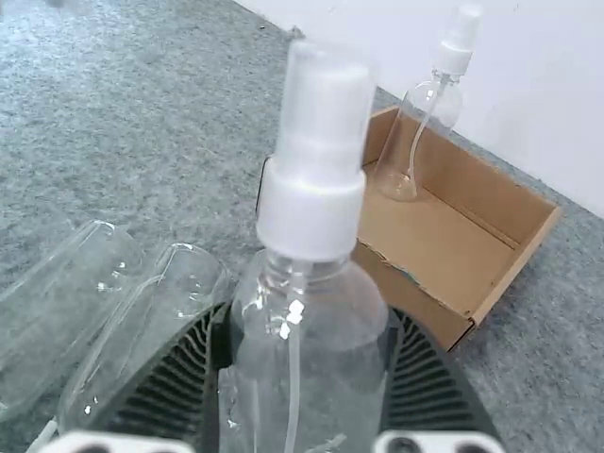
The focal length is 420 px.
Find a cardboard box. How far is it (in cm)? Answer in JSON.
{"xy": [444, 254], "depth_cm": 32.2}
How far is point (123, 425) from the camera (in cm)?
7.4
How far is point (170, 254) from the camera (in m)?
0.263
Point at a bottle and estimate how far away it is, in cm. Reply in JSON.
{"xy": [432, 103], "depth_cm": 30.4}
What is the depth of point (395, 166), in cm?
34.0
